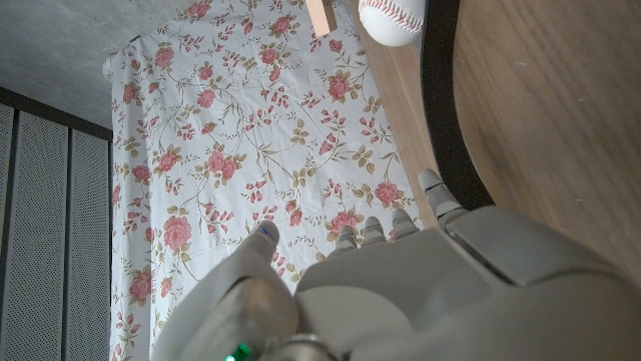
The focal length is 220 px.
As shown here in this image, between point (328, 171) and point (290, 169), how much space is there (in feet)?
0.32

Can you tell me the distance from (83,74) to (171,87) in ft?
2.53

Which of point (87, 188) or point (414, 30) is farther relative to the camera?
point (87, 188)

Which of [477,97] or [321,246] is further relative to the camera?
[321,246]

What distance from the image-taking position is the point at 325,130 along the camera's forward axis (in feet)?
1.90

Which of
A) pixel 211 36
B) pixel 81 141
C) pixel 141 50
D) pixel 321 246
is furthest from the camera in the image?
pixel 81 141

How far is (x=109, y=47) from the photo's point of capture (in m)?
1.01

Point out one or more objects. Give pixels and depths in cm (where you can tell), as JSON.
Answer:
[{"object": "ball", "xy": [394, 20], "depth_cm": 18.9}, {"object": "dark band", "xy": [440, 119]}]

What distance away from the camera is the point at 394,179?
1.679 ft

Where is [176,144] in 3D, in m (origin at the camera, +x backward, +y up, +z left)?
(-0.679, 0.115, 0.424)

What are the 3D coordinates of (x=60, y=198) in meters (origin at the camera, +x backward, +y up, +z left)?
(-1.151, -0.057, 1.317)

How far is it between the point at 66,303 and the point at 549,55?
1.70 meters

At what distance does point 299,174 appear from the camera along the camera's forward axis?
22.39 inches

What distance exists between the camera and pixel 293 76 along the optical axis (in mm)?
640

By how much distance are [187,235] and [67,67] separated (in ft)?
3.70

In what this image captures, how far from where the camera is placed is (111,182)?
1413 mm

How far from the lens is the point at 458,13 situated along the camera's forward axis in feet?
0.60

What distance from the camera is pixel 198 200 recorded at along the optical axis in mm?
618
